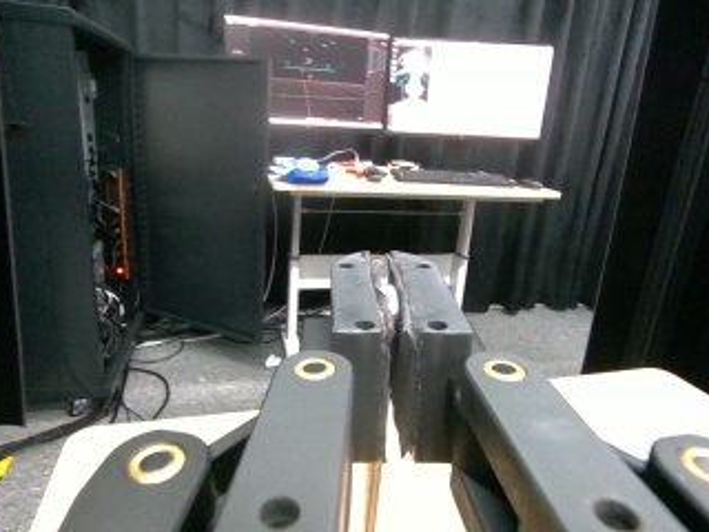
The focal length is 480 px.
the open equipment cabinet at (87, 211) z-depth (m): 1.275
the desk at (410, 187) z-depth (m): 1.590
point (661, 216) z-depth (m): 1.459
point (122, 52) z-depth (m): 1.599
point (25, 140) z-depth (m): 1.173
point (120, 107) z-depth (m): 1.678
